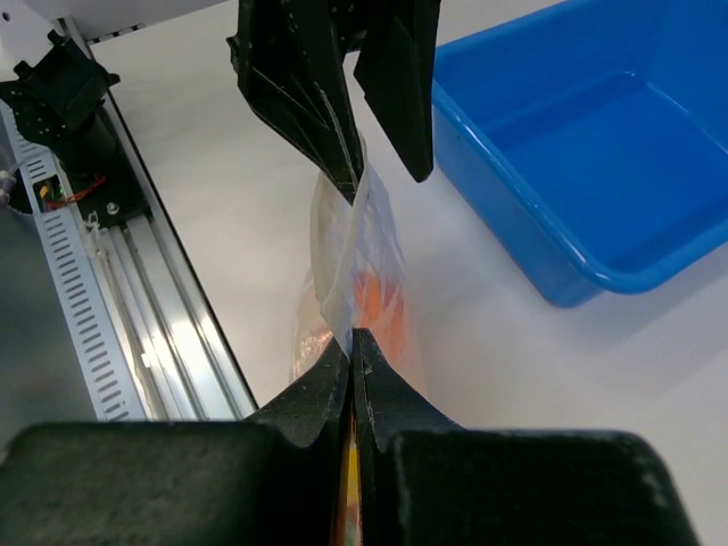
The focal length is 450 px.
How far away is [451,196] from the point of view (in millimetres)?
522

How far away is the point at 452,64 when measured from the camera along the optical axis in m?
0.461

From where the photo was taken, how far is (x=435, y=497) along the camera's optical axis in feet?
0.101

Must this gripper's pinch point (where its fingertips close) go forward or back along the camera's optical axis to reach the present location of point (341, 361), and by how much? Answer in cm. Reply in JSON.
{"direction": "back", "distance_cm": 3.8}

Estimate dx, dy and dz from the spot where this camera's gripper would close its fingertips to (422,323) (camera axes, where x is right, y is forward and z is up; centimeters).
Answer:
(6.3, 30.1, -2.7)

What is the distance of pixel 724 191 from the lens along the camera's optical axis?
52.6 centimetres

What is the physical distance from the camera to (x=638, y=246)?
491mm

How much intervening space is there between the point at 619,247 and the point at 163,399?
0.499 meters

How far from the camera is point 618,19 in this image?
53.3 centimetres

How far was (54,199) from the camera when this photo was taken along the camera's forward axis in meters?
0.511

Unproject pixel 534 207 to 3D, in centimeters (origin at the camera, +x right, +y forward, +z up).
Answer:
(14.0, 36.6, 5.7)

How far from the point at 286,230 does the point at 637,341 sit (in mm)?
385

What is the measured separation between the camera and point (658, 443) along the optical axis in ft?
1.314

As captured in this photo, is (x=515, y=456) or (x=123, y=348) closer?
(x=515, y=456)

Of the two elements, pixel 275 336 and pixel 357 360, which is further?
pixel 275 336

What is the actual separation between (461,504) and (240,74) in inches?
8.87

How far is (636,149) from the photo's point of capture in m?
0.553

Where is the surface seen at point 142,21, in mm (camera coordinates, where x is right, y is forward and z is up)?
(-352, 700, 407)

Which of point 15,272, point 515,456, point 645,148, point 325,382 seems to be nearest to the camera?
point 515,456

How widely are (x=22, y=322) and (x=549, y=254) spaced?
52.0cm

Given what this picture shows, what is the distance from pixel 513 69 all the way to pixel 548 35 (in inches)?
2.00

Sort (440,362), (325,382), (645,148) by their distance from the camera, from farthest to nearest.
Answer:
(645,148) → (440,362) → (325,382)

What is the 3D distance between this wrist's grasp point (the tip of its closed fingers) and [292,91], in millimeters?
126

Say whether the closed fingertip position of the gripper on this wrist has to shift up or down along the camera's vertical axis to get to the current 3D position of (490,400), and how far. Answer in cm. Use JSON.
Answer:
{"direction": "down", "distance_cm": 9.6}

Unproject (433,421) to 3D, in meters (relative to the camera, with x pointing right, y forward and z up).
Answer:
(0.012, 0.076, -0.025)

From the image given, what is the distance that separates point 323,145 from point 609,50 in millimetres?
532

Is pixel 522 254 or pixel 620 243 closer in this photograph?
pixel 522 254
